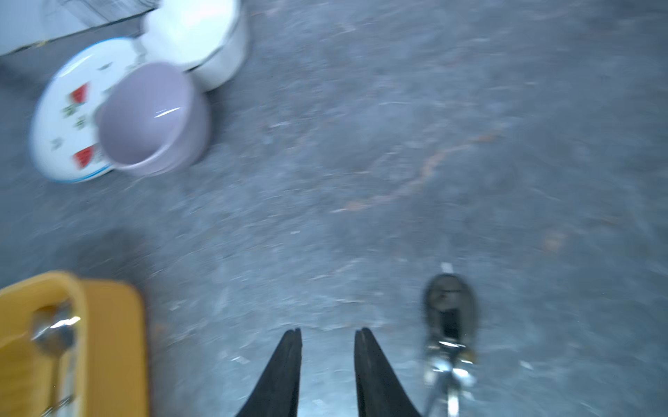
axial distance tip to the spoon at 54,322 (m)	0.107
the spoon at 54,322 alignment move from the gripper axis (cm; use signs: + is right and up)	(-29.4, -12.7)
